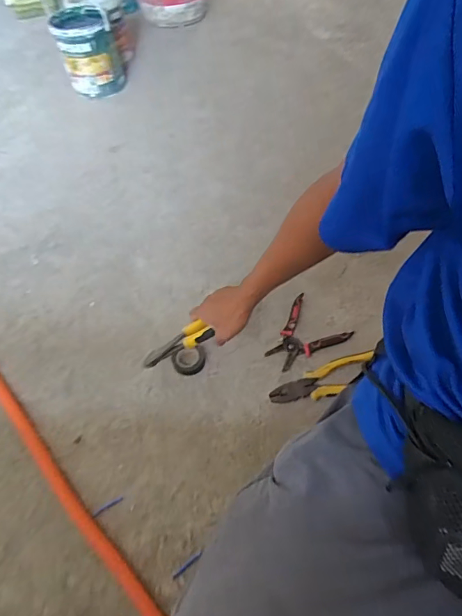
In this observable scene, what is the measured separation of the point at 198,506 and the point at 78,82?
1249 millimetres

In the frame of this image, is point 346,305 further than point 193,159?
No

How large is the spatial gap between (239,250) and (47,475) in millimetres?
566

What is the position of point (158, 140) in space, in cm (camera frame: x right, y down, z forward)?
(-19.7, -47.3, 118.5)

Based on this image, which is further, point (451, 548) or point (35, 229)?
point (35, 229)

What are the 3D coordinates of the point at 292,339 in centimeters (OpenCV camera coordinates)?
(12.2, 5.9, 79.5)

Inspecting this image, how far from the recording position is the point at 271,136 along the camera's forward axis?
1.191 metres

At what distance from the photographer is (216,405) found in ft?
2.496

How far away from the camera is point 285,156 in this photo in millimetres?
1143

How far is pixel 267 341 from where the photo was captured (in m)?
0.815

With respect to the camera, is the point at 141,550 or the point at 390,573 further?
the point at 141,550

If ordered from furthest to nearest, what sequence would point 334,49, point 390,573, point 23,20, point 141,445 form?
point 23,20
point 334,49
point 141,445
point 390,573

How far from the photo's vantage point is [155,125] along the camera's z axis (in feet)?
4.143

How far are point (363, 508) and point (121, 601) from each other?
0.430m

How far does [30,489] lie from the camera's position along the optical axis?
0.701m

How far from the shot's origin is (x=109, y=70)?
1273mm

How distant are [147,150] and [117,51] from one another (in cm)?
39.8

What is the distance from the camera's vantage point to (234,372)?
78.4cm

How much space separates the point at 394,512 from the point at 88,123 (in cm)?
129.5

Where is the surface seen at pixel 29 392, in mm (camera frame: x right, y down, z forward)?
(-367, 156, 803)

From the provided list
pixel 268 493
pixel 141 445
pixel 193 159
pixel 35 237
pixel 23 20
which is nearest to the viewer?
pixel 268 493

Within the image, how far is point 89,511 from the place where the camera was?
674 millimetres

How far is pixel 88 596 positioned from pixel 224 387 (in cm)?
36.3
